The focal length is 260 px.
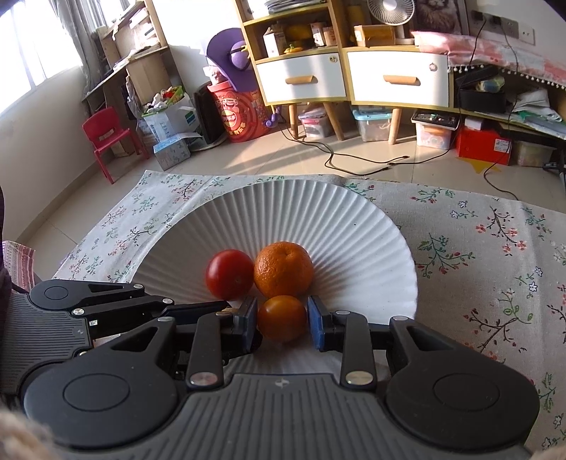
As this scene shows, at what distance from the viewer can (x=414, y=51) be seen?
603 mm

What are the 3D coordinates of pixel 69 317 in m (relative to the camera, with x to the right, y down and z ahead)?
(-0.117, 0.042, 0.107)

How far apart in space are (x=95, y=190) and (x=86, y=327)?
191.7 cm

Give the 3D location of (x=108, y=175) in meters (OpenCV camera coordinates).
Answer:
(-1.166, -0.442, 1.468)

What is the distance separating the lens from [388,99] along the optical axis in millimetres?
783

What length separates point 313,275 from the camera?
6.90 inches

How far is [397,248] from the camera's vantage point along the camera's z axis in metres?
0.154

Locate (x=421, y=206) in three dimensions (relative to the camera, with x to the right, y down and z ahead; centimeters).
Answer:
(13.0, -3.2, 21.8)

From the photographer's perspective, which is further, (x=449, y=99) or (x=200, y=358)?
(x=449, y=99)

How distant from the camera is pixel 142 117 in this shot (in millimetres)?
1296

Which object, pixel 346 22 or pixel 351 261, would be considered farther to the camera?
pixel 346 22

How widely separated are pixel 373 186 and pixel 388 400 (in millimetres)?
240

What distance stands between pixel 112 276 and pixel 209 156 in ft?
3.640

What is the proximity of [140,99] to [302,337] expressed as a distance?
67.98 inches

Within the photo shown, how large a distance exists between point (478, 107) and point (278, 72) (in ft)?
2.496

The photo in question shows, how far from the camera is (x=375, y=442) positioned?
0.035 metres

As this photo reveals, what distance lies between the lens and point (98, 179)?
168.4 centimetres

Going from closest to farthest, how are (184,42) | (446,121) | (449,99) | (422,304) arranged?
1. (422,304)
2. (449,99)
3. (446,121)
4. (184,42)

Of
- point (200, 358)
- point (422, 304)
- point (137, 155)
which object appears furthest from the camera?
point (137, 155)

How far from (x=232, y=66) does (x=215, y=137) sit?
422 millimetres

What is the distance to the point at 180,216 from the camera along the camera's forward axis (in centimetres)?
30.5

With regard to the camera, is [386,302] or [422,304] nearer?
[386,302]

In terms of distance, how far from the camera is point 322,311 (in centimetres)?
11.0
